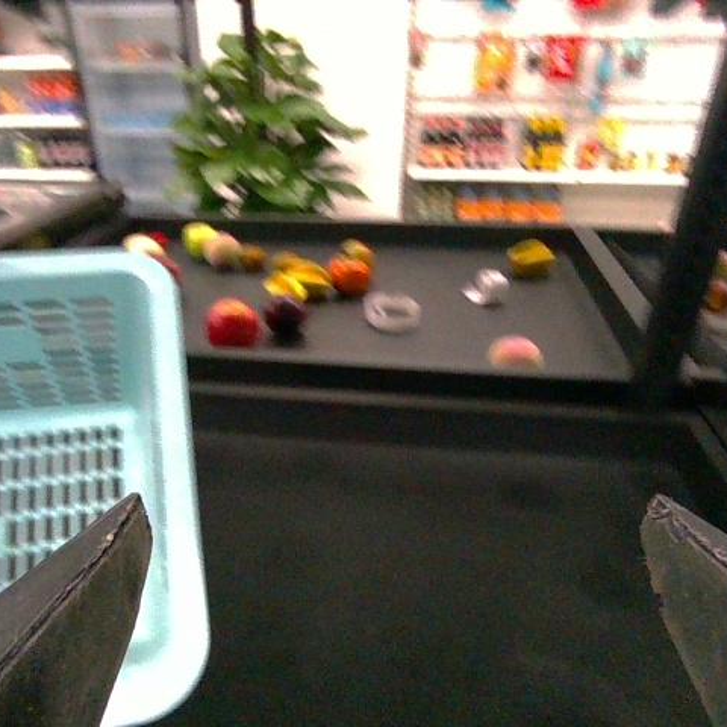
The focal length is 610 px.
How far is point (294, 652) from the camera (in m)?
0.556
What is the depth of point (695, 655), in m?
0.085
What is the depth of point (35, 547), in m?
0.451
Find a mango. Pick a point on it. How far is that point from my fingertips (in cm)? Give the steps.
Where the fingertips would meet: at (380, 506), depth ~ 10.0 cm
Mango: at (515, 352), depth ~ 96.3 cm
Forward = object depth - fingertip depth = 96.3 - 10.0 = 86.3 cm
Right of the fingertips ~ 28.4 cm
Down from the fingertips ~ -5.2 cm
Distance = sqrt(forward**2 + right**2 + down**2) = sqrt(86.3**2 + 28.4**2 + (-5.2)**2) = 91.0 cm
